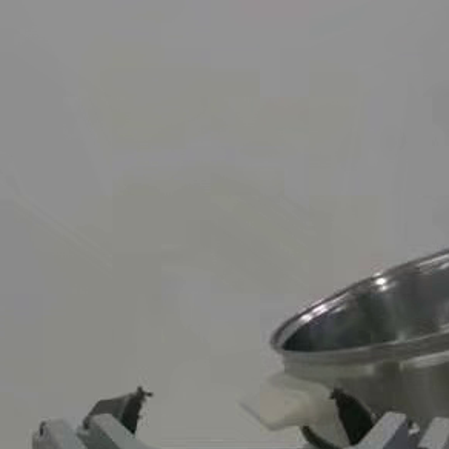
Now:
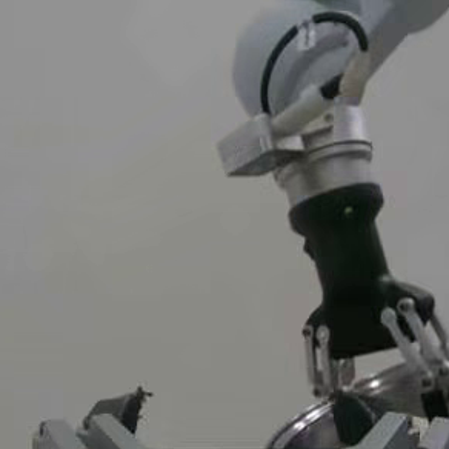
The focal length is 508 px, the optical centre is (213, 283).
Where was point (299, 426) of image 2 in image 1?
[305, 318]
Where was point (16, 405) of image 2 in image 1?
[33, 310]
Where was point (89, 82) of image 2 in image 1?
out of view
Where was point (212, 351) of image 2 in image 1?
[221, 259]
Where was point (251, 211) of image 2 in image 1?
[260, 119]
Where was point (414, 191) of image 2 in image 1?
[427, 98]
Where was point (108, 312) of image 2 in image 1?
[118, 221]
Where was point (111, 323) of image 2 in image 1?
[122, 232]
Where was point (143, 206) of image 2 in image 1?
[151, 114]
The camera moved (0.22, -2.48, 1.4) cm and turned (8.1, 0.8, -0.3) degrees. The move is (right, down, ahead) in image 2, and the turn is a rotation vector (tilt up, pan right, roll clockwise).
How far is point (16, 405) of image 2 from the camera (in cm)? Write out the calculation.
In image 1: (33, 310)
Lens distortion: small
With the camera's turn undone = (33, 310) rotated by (-8.1, -0.8, 0.3) degrees = (21, 382)
Shift in y = 382 − 405 = -23 px
Pixels from centre = 382 − 283 = 99 px
Depth = (focal length × move down − pixels from centre × move ahead) ÷ shift = (508 × (-2.48) − 99 × 1.4) ÷ (-23) = (-1259.84 − 138.6) ÷ (-23) = -1398.44 ÷ (-23) = 60.8 cm
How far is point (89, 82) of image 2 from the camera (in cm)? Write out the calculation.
In image 1: out of view, so can't triangulate
Depth by eye ≈ 69.4 cm
